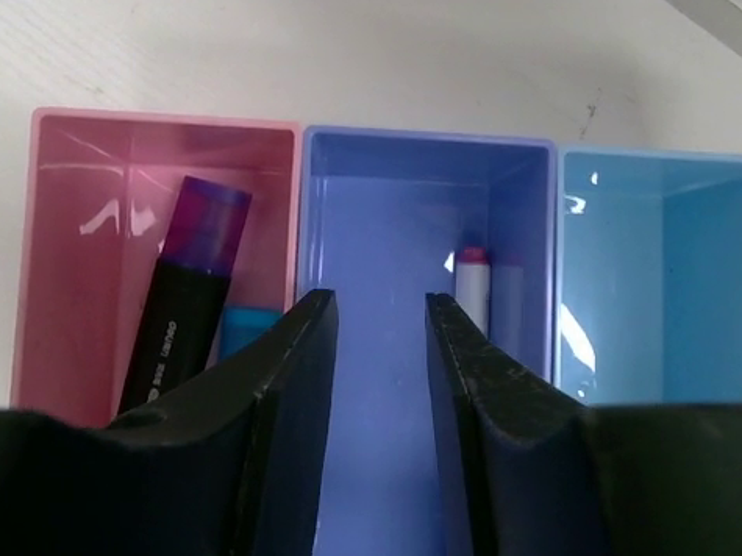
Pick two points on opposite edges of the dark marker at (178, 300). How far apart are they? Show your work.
True span: about 2.8 cm
Endpoints: (147, 292), (223, 312)
Span in the image = sqrt((223 - 147)^2 + (312 - 292)^2) = 79 px
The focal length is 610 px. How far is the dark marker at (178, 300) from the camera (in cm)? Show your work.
Distance = focal length * true span / span in the image = 610 * 2.8 / 79 = 21.6 cm
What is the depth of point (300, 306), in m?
0.130
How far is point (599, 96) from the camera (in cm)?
26.2
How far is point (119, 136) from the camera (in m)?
0.189
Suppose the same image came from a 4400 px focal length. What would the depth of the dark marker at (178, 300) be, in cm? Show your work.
Distance = focal length * true span / span in the image = 4400 * 2.8 / 79 = 155.9 cm
